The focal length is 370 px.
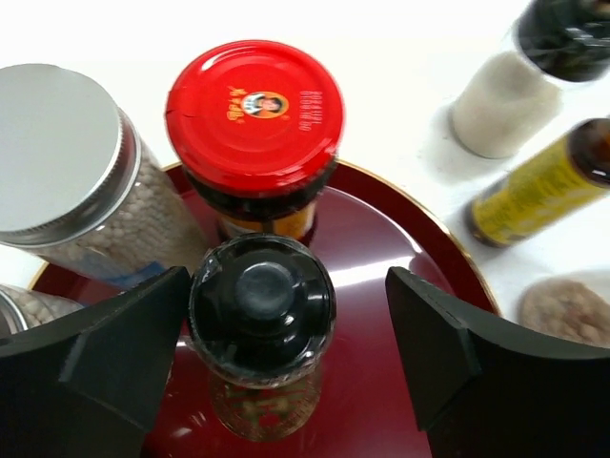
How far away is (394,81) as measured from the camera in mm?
311

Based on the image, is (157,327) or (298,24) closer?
(157,327)

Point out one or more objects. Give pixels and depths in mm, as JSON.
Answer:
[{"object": "black-capped bottle", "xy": [262, 310], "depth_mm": 117}, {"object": "silver-capped jar", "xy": [59, 153], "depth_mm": 109}, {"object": "round dark red tray", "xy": [400, 239], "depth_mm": 265}, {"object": "red-capped jar", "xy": [254, 113], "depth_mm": 133}, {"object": "round tan cap", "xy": [567, 310], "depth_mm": 246}]

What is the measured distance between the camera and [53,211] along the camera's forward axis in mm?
104

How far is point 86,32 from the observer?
0.31m

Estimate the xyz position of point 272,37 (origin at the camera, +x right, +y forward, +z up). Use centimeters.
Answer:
(-2.2, 31.8, 16.9)

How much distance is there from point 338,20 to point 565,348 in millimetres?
337

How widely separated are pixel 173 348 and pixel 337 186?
0.566ft

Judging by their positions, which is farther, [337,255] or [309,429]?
[337,255]

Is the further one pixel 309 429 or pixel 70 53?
pixel 70 53

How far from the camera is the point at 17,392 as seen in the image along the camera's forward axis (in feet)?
0.20

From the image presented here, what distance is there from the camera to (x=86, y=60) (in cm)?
30.2

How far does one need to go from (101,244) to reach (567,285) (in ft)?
0.96

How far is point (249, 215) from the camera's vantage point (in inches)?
5.76

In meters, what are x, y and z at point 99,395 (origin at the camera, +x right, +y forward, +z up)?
(-0.046, 0.086, -0.037)

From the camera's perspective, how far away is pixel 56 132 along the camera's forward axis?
0.11 meters

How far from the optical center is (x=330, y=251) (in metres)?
0.26

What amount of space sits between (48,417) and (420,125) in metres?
0.30
